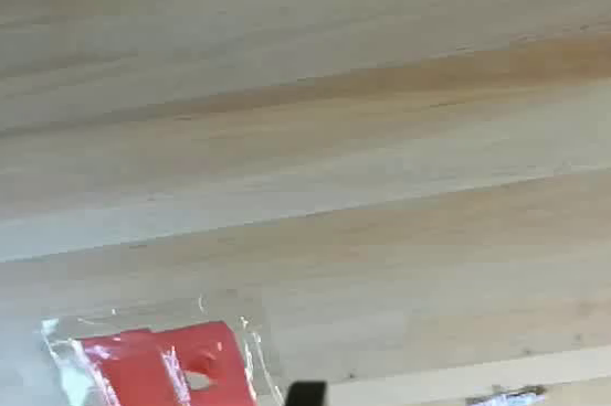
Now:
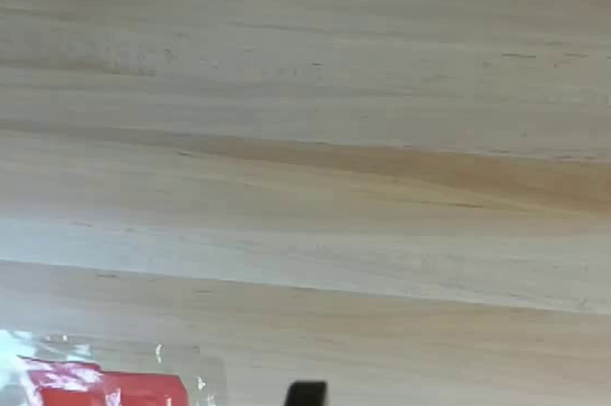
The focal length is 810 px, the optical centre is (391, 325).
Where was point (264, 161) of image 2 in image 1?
[257, 108]
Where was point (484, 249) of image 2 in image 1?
[466, 139]
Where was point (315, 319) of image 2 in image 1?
[332, 238]
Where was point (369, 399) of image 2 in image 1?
[395, 298]
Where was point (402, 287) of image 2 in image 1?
[402, 190]
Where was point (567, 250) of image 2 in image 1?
[538, 123]
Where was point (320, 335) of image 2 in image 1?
[340, 252]
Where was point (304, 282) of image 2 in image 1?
[315, 208]
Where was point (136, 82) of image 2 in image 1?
[127, 64]
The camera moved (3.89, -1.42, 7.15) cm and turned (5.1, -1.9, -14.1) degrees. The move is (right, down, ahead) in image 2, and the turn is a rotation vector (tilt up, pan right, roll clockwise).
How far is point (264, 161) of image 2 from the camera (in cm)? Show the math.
Match in image 1: (257, 108)
Lens distortion: small
With the camera's turn undone = (257, 108) rotated by (-5.1, 1.9, 14.1) degrees = (333, 162)
Shift in x = 333 - 264 = 69 px
Pixels from centre = 333 - 391 = -58 px
Depth = (focal length * move right - pixels from centre * move ahead) / shift = (810 * 3.89 - (-58) * 7.15) / 69 = (3150.9 - (-414.7)) / 69 = 3565.6 / 69 = 51.7 cm
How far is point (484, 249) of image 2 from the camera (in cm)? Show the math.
Match in image 1: (466, 139)
Lens distortion: small
With the camera's turn undone = (466, 139) rotated by (-5.1, 1.9, 14.1) degrees = (526, 239)
Shift in x = 526 - 484 = 42 px
Pixels from centre = 526 - 391 = 135 px
Depth = (focal length * move right - pixels from centre * move ahead) / shift = (810 * 3.89 - 135 * 7.15) / 42 = (3150.9 - 965.25) / 42 = 2185.65 / 42 = 52.0 cm
